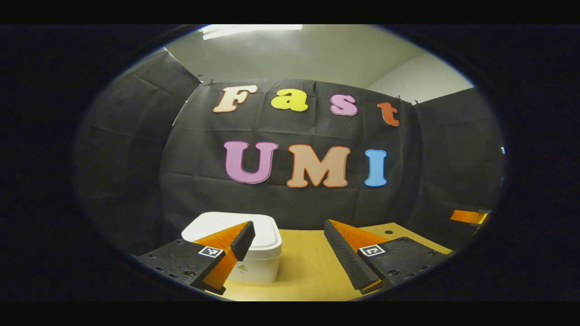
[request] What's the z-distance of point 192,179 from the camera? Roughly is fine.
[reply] approx. 71 cm
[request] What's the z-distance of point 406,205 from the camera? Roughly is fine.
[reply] approx. 69 cm
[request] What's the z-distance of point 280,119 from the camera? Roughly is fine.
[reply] approx. 80 cm
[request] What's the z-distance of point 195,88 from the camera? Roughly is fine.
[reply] approx. 80 cm
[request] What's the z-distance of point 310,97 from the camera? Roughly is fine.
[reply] approx. 85 cm
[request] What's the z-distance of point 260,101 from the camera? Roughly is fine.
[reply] approx. 83 cm
